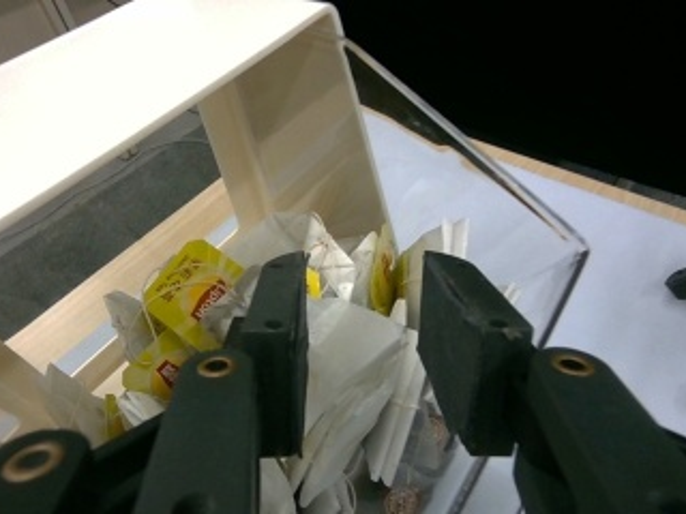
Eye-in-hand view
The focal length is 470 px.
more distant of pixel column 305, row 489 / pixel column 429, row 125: pixel column 429, row 125
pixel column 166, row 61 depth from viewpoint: 11.5 cm
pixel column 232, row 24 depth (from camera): 12.6 cm
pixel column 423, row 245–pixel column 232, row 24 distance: 8.5 cm
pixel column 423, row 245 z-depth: 14.9 cm
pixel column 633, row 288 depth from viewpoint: 35.8 cm
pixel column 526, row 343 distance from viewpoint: 7.3 cm
